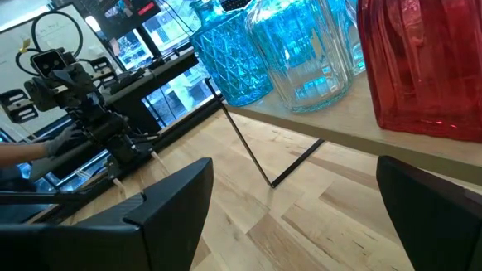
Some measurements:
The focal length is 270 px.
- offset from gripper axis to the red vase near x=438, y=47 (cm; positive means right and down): 6, -5
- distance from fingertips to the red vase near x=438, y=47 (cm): 7
